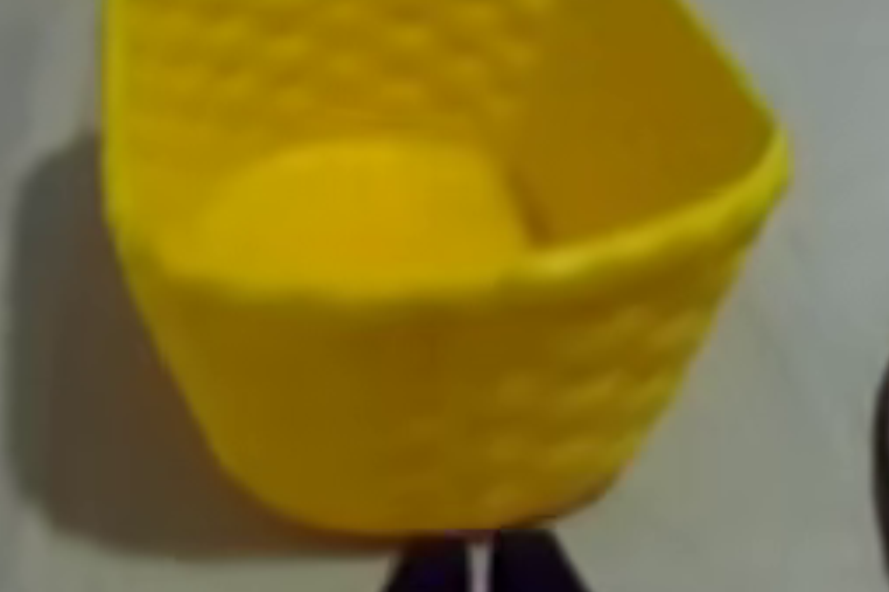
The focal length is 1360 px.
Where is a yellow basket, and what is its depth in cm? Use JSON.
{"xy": [400, 15], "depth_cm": 53.4}
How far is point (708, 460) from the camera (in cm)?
43.7
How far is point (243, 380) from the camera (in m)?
0.350
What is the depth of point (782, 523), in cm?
41.8
